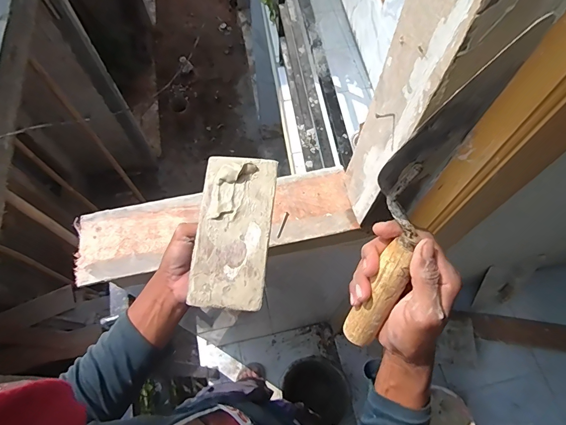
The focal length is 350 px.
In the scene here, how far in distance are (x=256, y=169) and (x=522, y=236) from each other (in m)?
1.018

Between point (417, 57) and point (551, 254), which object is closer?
point (417, 57)

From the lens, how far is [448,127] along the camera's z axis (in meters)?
0.278

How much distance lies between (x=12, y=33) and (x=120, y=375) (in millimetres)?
2649

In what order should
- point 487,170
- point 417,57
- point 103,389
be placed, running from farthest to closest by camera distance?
point 103,389 > point 487,170 > point 417,57

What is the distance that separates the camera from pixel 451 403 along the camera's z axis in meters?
1.261

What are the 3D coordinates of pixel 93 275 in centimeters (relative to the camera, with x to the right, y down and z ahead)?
(-30.9, 10.3, 57.8)

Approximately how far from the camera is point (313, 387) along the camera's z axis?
130.3 centimetres

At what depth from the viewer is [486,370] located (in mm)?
1373

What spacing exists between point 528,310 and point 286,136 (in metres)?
1.545

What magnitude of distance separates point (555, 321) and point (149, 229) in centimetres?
174.1

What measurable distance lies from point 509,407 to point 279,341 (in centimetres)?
91.0

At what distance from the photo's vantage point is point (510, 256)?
1240 millimetres

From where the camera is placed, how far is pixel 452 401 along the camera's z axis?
49.58 inches

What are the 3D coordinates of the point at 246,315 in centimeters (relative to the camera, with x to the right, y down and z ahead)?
(-15.6, 43.9, 151.6)

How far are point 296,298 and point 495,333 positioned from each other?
0.876 meters

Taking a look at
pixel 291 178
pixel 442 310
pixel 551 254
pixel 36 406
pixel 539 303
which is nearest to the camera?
pixel 36 406

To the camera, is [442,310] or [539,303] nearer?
[442,310]

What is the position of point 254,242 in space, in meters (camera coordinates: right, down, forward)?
(-0.032, 0.033, 0.400)

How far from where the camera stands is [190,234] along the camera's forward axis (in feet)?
1.385

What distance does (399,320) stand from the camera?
316mm

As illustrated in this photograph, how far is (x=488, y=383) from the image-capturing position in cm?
136.4

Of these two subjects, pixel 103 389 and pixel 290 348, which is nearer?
pixel 103 389
